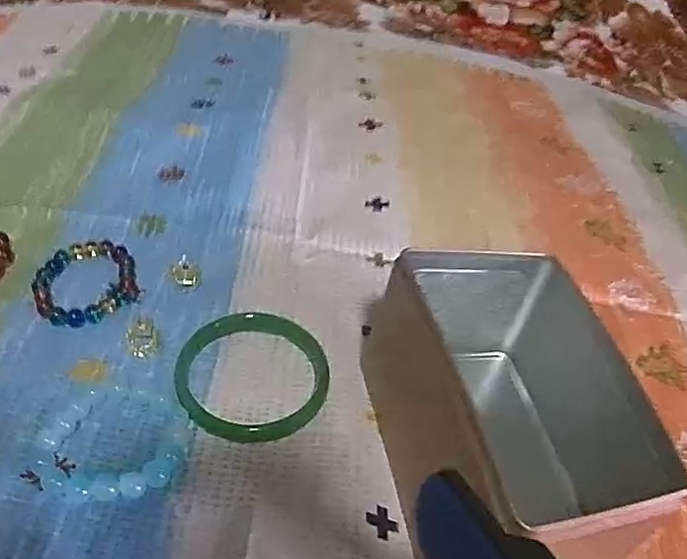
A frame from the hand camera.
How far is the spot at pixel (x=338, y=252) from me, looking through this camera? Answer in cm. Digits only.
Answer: 37.2
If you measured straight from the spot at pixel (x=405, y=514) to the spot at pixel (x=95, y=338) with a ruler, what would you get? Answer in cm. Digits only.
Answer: 17.3
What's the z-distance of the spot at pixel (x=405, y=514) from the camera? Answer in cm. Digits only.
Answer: 24.6
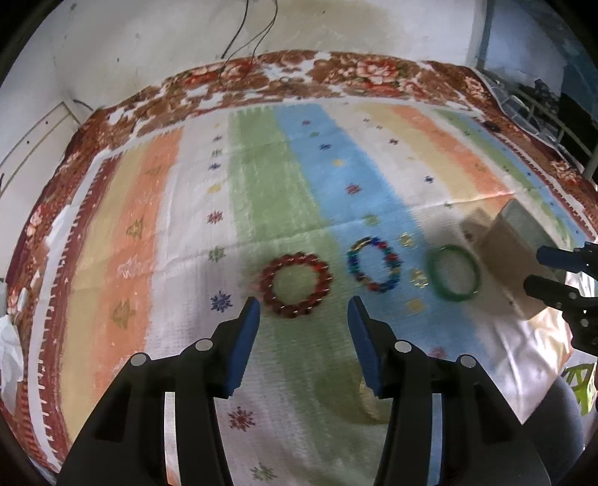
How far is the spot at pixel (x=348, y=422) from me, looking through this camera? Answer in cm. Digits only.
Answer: 14.9
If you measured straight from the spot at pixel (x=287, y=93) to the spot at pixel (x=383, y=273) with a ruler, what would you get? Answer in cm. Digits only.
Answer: 59.4
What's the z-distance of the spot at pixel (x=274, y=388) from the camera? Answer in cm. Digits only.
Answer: 16.9
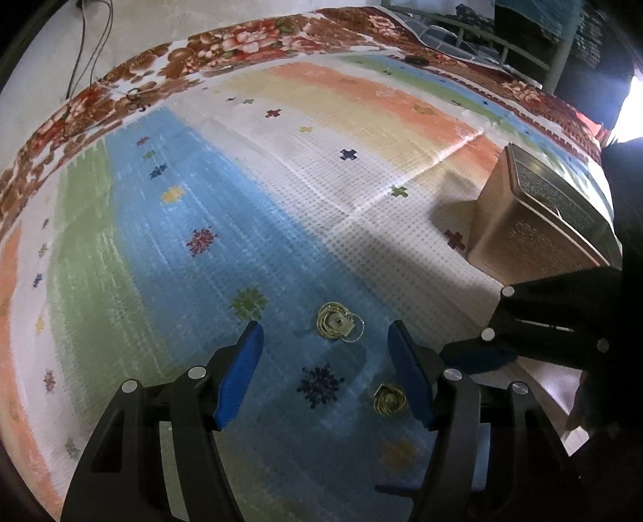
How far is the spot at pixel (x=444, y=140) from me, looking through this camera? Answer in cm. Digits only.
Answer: 24.3
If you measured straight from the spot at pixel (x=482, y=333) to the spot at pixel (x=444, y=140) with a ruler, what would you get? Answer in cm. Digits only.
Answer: 24.2
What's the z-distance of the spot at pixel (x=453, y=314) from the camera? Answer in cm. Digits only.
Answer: 13.5
